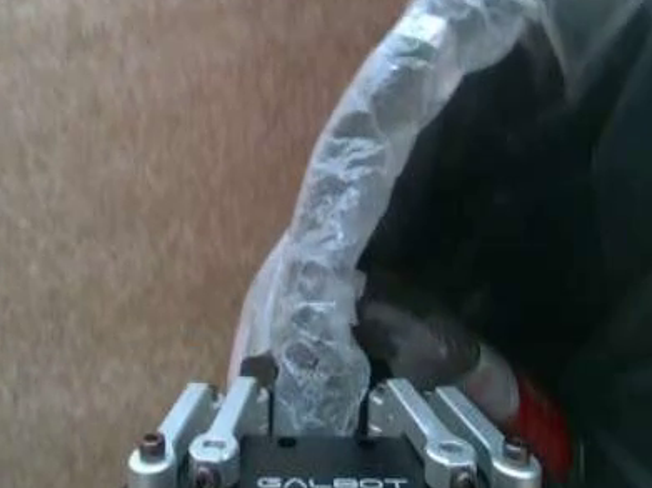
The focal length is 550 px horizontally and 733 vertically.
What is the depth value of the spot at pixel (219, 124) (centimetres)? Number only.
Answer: 49.8
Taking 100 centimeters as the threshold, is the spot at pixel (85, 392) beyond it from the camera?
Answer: no
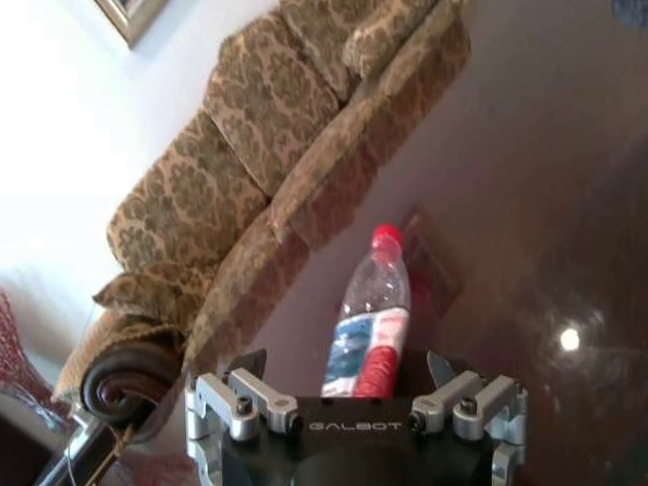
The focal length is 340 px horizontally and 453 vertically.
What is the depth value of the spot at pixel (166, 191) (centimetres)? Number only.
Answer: 168.8
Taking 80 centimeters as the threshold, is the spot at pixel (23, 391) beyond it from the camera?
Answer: yes
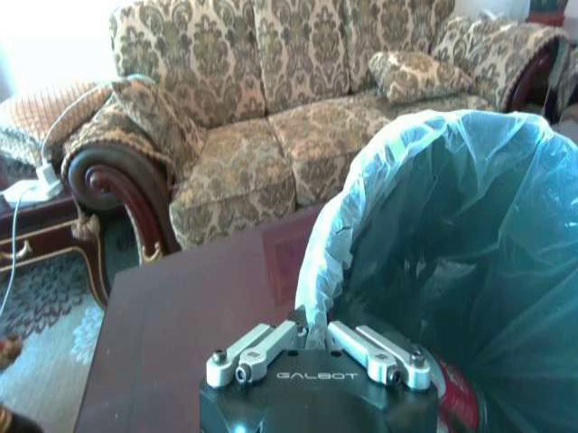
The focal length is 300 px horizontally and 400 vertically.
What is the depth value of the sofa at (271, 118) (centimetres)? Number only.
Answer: 162.2
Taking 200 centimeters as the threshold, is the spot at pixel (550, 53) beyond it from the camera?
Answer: no
